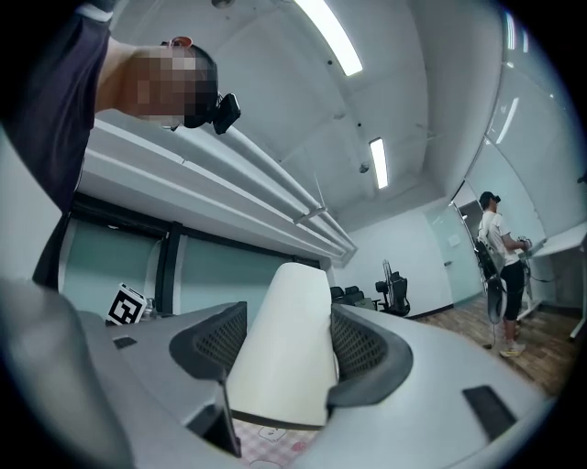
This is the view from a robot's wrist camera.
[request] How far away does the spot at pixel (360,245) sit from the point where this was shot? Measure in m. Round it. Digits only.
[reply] 3.2
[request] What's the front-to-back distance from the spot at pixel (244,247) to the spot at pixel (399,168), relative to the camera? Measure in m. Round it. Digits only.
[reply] 1.0
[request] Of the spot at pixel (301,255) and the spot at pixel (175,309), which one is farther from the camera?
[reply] spot at pixel (301,255)
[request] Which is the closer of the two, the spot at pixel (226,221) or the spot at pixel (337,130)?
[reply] spot at pixel (226,221)
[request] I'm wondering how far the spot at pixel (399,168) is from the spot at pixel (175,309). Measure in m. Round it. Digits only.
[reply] 4.3
